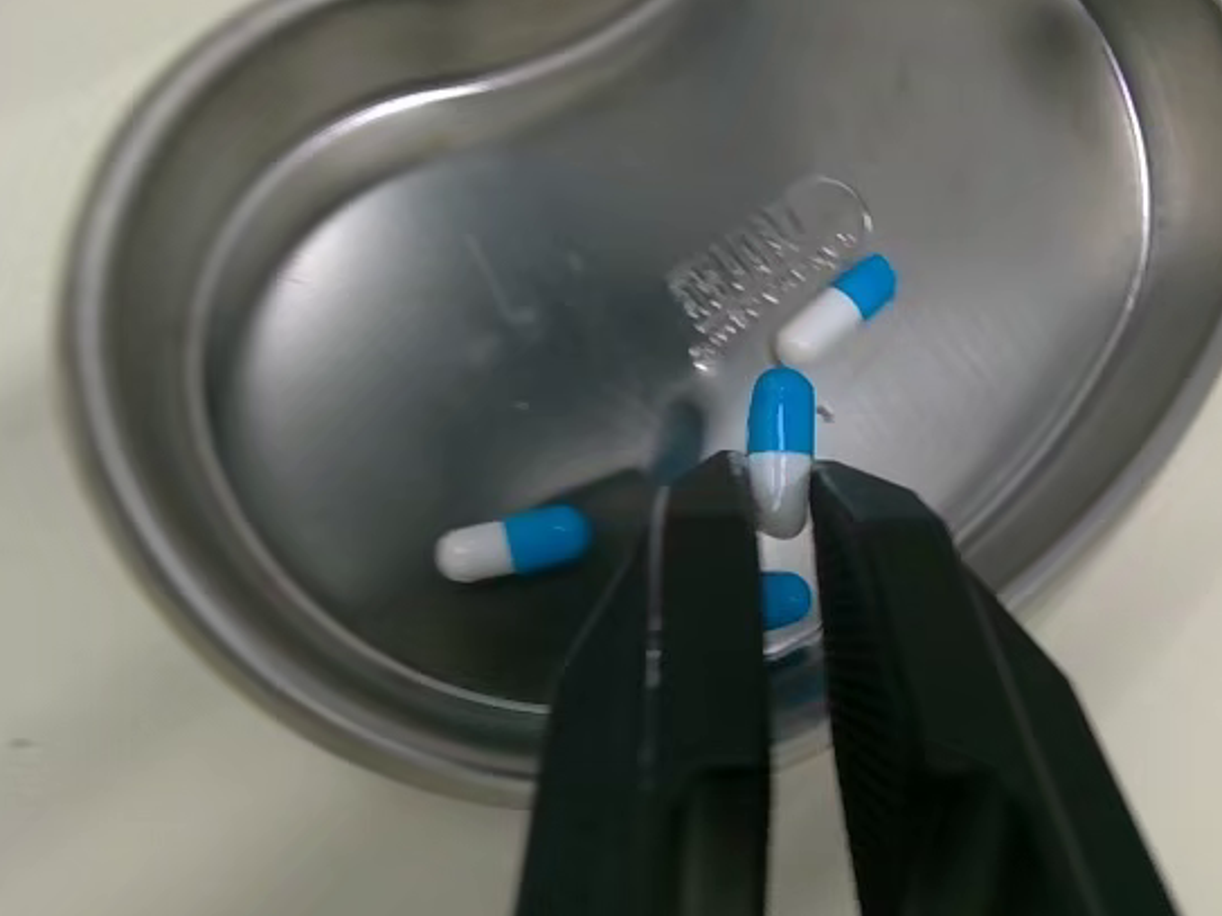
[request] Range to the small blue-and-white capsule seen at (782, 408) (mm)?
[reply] 110 mm
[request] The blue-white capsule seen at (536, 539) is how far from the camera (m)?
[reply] 0.115 m
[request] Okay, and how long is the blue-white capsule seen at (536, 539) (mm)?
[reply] 20 mm
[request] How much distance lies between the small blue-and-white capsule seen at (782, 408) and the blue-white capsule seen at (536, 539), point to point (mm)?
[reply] 36 mm
